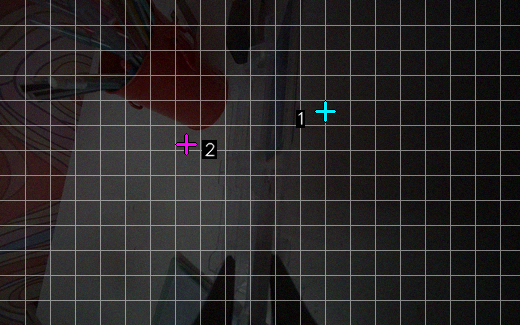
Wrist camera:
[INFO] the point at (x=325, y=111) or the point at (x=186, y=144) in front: The point at (x=325, y=111).
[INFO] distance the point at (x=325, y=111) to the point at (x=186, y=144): 20.0 centimetres.
